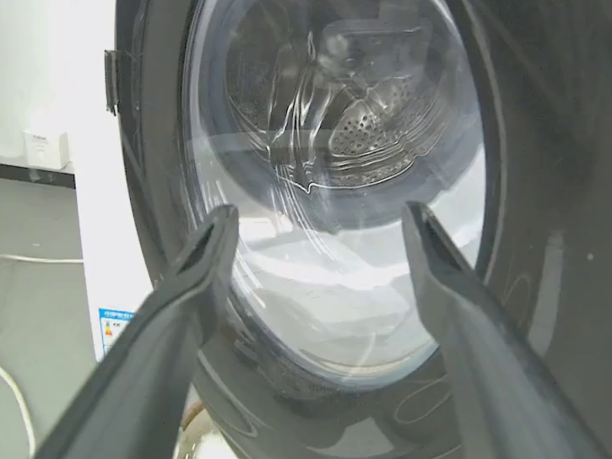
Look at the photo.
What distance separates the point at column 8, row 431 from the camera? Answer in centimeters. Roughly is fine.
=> 58 centimeters
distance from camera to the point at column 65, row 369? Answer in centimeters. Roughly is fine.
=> 67 centimeters
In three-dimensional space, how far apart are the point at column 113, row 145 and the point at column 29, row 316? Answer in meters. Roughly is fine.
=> 0.46 meters
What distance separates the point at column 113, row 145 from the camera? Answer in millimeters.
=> 461 millimeters
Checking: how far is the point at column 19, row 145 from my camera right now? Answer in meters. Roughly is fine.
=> 1.08 meters
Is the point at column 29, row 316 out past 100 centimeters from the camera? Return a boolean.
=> false
